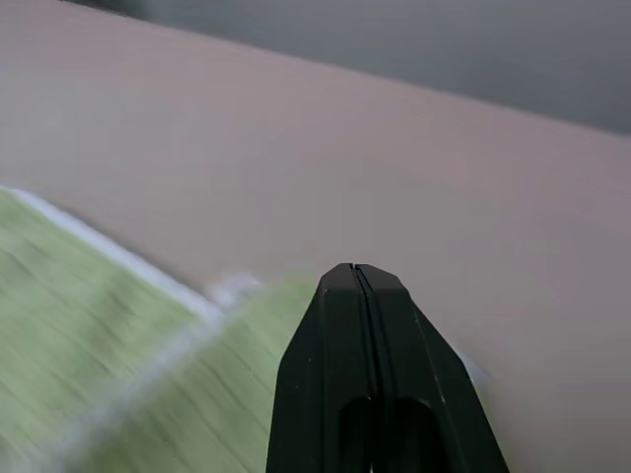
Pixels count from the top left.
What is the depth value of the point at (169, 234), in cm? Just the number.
20.2

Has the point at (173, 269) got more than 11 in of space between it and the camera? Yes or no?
no

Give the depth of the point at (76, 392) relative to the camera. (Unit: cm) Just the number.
14.4

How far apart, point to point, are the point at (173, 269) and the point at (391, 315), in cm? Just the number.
14.2

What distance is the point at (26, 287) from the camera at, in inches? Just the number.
7.1

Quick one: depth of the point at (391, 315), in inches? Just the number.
2.7

